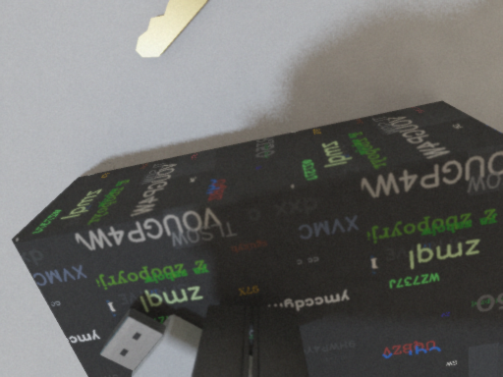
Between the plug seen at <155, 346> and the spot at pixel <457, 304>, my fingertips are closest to the plug seen at <155, 346>.
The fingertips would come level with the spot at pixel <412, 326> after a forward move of 6 millimetres.
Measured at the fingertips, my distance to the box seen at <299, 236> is 23 millimetres.
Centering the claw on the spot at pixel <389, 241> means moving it 29 millimetres to the right and 19 millimetres up.
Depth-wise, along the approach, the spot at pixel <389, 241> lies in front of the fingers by 5 millimetres.
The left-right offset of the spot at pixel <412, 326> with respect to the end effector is 38 millimetres to the right.
